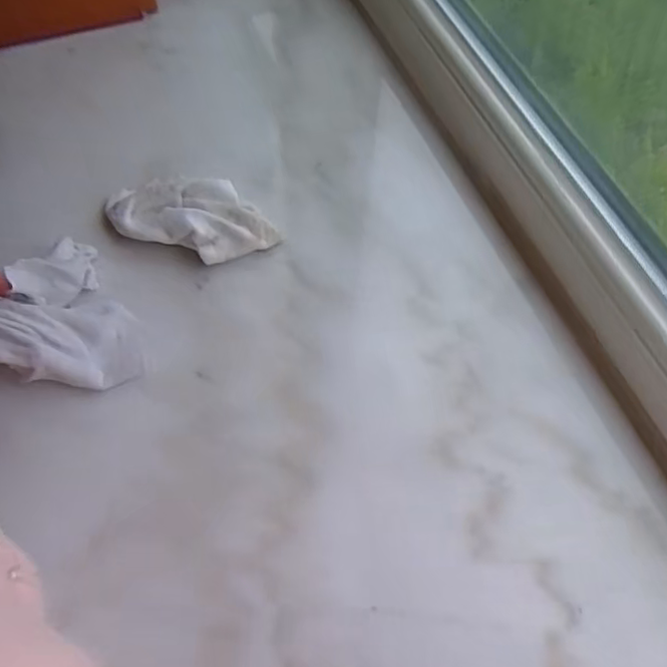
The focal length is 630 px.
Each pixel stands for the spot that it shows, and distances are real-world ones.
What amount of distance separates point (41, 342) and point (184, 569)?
209 mm

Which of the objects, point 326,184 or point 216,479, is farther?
point 326,184

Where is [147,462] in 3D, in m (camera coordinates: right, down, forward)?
(-0.147, 0.102, 0.493)

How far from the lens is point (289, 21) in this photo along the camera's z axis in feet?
2.52

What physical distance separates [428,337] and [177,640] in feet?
1.02

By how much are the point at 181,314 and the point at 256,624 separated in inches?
10.35

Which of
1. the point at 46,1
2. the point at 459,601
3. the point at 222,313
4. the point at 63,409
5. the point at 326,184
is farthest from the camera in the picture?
the point at 46,1

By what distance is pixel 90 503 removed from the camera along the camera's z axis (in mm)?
472

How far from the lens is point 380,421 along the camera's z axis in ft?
1.70

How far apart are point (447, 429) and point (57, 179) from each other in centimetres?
46.0

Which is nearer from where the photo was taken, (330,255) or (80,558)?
(80,558)

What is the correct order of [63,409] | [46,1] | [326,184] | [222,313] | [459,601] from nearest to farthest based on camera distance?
[459,601], [63,409], [222,313], [326,184], [46,1]

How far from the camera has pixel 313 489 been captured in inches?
19.24

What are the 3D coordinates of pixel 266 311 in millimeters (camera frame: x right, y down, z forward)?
(-61, -20, 561)

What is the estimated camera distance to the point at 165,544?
0.46 meters

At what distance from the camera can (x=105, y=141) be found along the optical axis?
2.161 ft

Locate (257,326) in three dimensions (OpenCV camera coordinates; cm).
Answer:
(-6.8, -0.6, 55.6)

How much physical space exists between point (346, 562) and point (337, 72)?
552mm

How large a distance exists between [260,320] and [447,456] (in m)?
0.20

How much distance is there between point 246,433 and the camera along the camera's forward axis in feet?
1.67

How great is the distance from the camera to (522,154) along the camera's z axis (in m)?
0.62

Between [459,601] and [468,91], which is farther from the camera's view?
[468,91]

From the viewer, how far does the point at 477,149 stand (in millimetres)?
659
